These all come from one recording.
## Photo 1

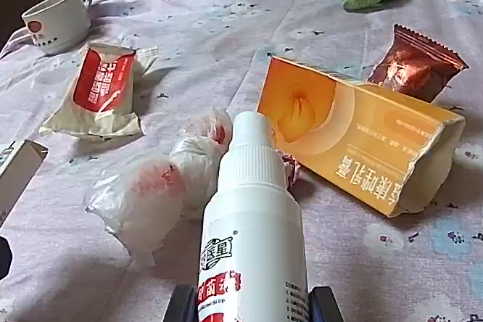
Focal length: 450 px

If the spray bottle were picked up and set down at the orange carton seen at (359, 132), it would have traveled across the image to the right.
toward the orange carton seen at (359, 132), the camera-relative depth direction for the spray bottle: farther
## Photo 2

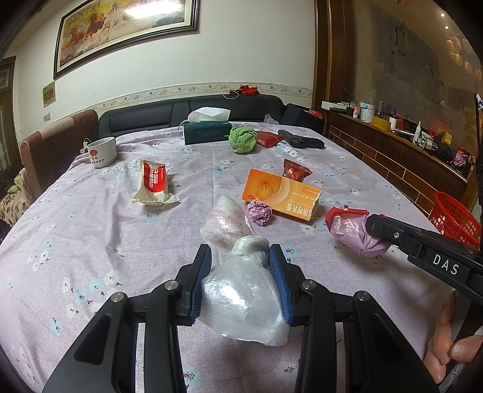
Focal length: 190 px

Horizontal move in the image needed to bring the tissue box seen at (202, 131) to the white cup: left.
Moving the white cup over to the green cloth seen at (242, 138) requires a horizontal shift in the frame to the right.
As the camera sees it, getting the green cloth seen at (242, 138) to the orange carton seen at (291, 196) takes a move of 6.2 cm to the right, 14.4 cm down and 18.7 cm back.
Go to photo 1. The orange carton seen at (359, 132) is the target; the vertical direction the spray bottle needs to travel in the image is up.
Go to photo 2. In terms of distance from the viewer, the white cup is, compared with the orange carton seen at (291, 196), farther.
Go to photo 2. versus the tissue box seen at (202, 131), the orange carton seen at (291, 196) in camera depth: closer
